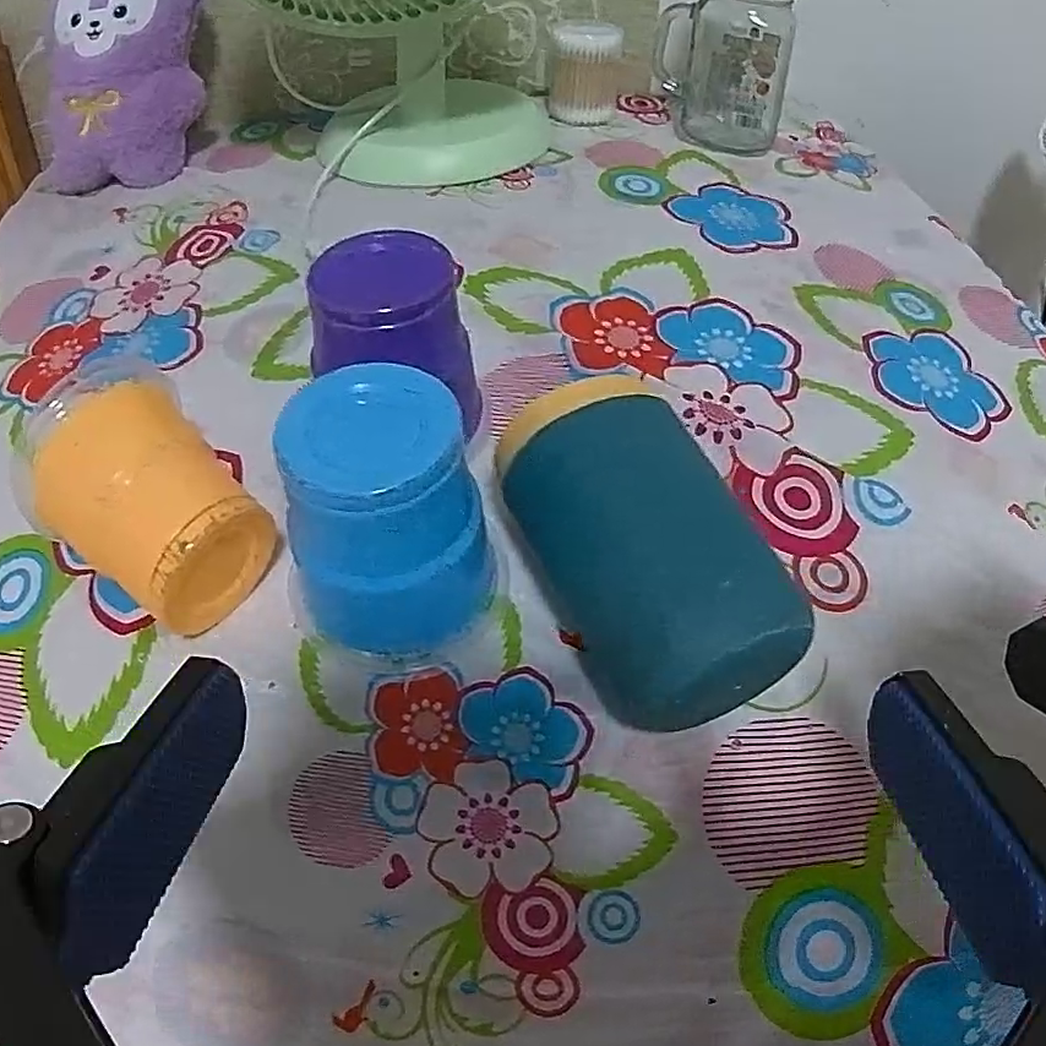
Q: Pushing it away from the image centre, which direction does the purple plush toy go: left or right?
A: left
Q: If a robot that mixes up left and right were told to grab the one on the left in this view, which of the teal cup at 648,556 or the purple cup at 397,323 would it grab?
A: the teal cup
Q: Which of the image's two halves, left or right, should you print if you want the purple plush toy in the print?
A: left
Q: Suppose the planner mirrors the frame horizontally. Which side, left or right, holds the orange cup at 146,507?
A: right
Q: If I tell a helper to swap the purple cup at 397,323 with the teal cup at 648,556, in which direction would they carry the teal cup at 648,556 across the image, left or right?
A: left
Q: To drag a selection box from the center of the purple plush toy to the center of the orange cup at 146,507 in top-origin pixel coordinates, would the y displacement be positive or negative?
A: positive
